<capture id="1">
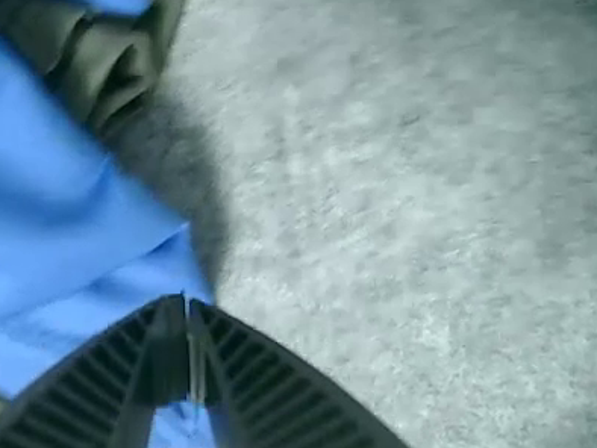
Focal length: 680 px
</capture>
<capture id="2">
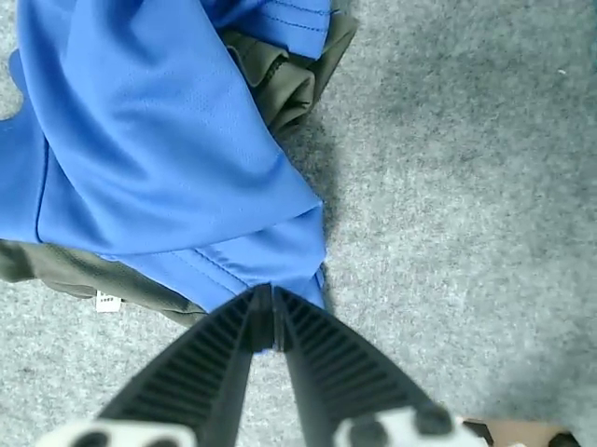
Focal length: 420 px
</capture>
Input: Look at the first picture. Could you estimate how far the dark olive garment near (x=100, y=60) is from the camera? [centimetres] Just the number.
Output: 19.4
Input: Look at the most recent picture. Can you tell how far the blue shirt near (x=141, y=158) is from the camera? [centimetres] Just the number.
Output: 16.0
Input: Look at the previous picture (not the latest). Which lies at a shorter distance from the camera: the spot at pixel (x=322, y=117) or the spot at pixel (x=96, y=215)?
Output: spot at pixel (x=96, y=215)
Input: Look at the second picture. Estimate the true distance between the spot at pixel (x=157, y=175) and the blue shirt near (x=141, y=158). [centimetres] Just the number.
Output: 0.8
